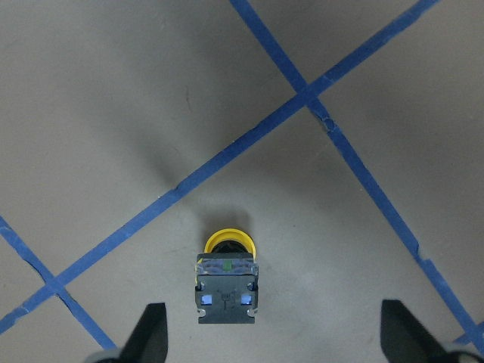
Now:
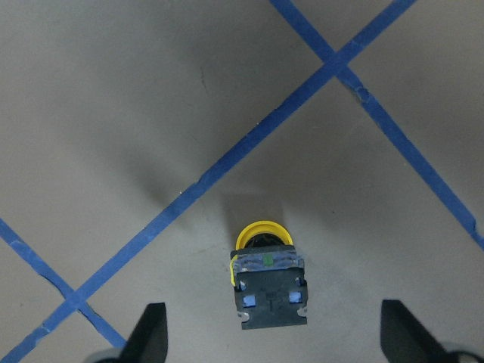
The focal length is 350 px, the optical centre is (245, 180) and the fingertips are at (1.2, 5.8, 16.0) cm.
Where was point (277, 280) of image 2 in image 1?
[232, 283]
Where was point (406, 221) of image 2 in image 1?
[358, 240]
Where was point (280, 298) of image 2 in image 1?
[233, 299]
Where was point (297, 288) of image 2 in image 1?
[249, 292]
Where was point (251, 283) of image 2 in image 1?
[209, 284]
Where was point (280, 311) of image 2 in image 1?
[232, 310]
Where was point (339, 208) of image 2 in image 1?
[300, 223]
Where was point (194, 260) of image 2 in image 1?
[166, 258]
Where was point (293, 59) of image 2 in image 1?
[269, 87]
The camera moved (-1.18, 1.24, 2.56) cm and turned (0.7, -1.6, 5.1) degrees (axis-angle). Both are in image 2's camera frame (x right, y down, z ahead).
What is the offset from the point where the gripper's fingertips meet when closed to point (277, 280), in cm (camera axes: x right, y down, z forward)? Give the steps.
Match in image 1: (232, 283)
Lens distortion: small
Without the rotation = (232, 283) rotated by (-0.7, 1.6, -5.1) degrees = (251, 288)
Shift in x = 251 - 277 = -26 px
Pixels from centre = 251 - 245 = 6 px
Depth = (focal length * move right - pixels from centre * move ahead) / shift = (350 * (-1.18) - 6 * 2.56) / (-26) = (-413 - 15.36) / (-26) = -428.36 / (-26) = 16.5 cm
Right of the camera = (x - centre x) * depth / focal length = (277 - 245) * 16.5 / 350 = 1.5 cm
Down from the camera = (y - centre y) * depth / focal length = (280 - 180) * 16.5 / 350 = 4.7 cm
From the fingertips = (right, down, depth) - fingertips = (1.5, 4.7, 16.5) - (1.2, 5.8, 16.0) = (0.3, -1.1, 0.5) cm
Would closing now pinch that exact spot? maybe
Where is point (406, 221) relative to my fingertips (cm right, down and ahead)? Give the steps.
Match in image 1: (358, 240)
Lens distortion: small
Without the rotation = (358, 240) rotated by (-0.7, 1.6, -5.1) degrees = (374, 234)
Shift in x = 374 - 406 = -32 px
Pixels from centre = 374 - 245 = 129 px
Depth = (focal length * move right - pixels from centre * move ahead) / shift = (350 * (-1.18) - 129 * 2.56) / (-32) = (-413 - 330.24) / (-32) = -743.24 / (-32) = 23.2 cm
Right of the camera = (x - centre x) * depth / focal length = (406 - 245) * 23.2 / 350 = 10.7 cm
Down from the camera = (y - centre y) * depth / focal length = (221 - 180) * 23.2 / 350 = 2.7 cm
From the fingertips = (right, down, depth) - fingertips = (10.7, 2.7, 23.2) - (1.2, 5.8, 16.0) = (9.5, -3.1, 7.2) cm
Would closing now pinch that exact spot? no
